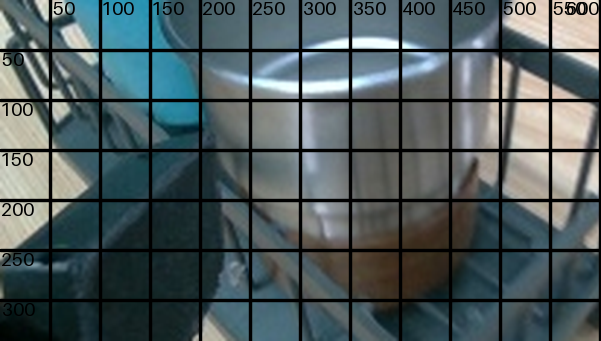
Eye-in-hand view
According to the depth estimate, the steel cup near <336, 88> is 11.9 centimeters from the camera.
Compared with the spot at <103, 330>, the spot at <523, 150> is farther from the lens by 20.4 centimeters.
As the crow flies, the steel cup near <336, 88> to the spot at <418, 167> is 3.0 centimeters.
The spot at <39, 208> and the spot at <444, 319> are 18.8 centimeters apart.
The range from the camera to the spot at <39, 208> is 29.1 centimeters.
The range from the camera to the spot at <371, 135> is 12.7 centimeters.
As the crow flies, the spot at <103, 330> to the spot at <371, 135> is 7.1 centimeters.
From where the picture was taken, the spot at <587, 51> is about 31.4 centimeters away.
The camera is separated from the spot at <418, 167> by 13.7 centimeters.
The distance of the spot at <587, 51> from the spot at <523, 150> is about 8.6 centimeters.
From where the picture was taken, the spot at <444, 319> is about 18.1 centimeters away.
